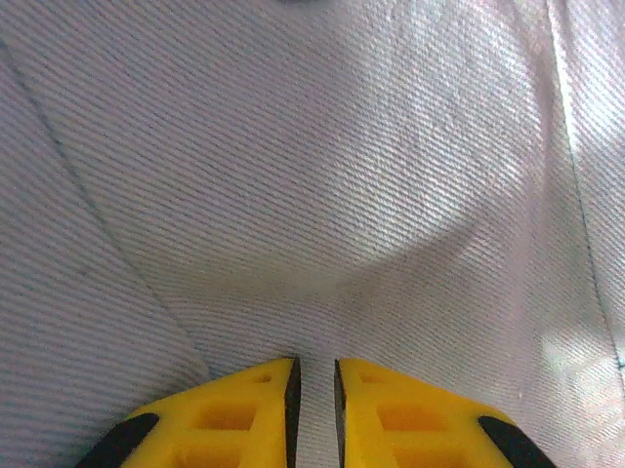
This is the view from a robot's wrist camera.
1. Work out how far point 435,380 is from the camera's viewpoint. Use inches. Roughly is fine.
4 inches or so.
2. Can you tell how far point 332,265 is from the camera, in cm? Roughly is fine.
Maybe 9 centimeters.
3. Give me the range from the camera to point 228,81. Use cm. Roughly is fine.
Estimated at 8 centimeters.
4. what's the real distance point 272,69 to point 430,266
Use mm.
Best guess: 62 millimeters.
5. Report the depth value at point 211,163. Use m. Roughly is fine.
Estimated at 0.08 meters.
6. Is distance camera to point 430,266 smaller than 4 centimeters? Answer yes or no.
No.
